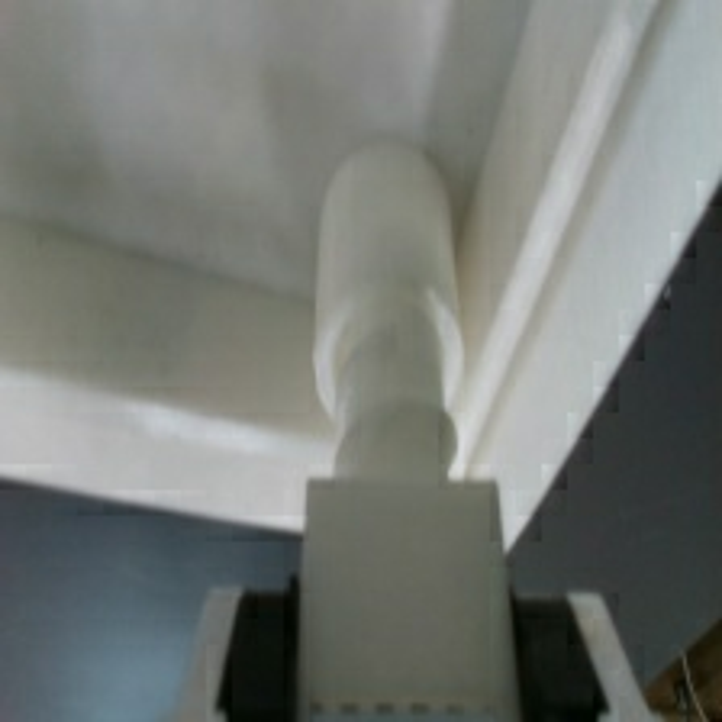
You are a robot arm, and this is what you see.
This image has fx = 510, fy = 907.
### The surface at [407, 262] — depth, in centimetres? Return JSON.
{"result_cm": 10.1}

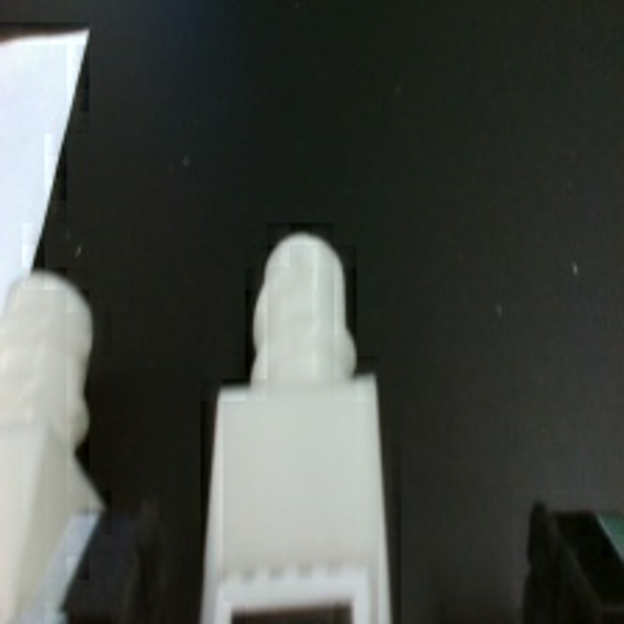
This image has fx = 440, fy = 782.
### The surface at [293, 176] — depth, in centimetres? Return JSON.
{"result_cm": 14.3}

